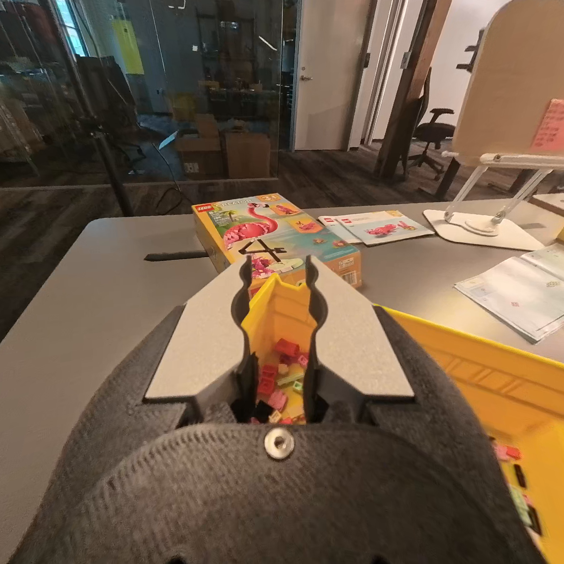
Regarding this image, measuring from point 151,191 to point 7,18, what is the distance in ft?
8.097

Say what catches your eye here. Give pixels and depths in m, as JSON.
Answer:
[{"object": "open instruction booklet", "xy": [518, 293], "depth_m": 0.404}, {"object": "stand", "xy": [479, 230], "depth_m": 0.562}, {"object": "cardboard toy box", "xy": [275, 235], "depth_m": 0.384}, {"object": "grey table", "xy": [91, 305], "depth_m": 0.334}, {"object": "yellow bin", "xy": [476, 381], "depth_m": 0.222}]

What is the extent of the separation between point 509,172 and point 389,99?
7.000ft

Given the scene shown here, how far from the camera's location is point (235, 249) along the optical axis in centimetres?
34.8

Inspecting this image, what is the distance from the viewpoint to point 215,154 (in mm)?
2629

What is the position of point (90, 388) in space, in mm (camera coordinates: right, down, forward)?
(-202, 113, 250)

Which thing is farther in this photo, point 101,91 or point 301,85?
point 301,85

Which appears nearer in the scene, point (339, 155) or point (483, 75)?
point (483, 75)

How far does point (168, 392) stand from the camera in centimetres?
6.3

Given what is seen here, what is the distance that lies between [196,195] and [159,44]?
263.6 cm

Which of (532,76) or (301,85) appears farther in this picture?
(301,85)

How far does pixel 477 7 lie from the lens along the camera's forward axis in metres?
3.516

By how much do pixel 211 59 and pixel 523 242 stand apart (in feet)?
14.304

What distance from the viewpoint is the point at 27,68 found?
2.612 m

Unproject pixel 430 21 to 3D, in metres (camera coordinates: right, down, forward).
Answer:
(1.322, -2.313, 2.102)

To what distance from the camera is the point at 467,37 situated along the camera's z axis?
3.654 meters

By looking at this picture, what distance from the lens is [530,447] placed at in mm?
218

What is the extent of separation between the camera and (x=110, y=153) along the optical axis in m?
0.555
